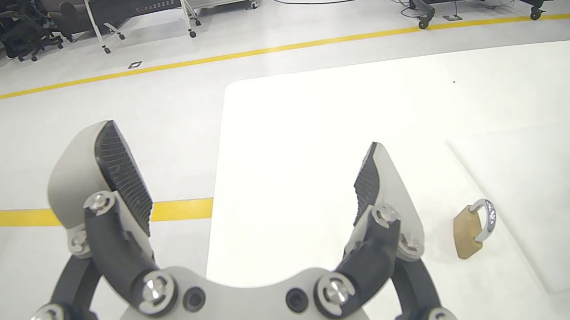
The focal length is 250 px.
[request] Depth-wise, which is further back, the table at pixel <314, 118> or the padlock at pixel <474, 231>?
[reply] table
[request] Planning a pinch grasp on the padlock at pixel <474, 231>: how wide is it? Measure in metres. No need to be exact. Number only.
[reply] 0.03
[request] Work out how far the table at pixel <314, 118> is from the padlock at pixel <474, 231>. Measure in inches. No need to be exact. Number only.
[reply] 10
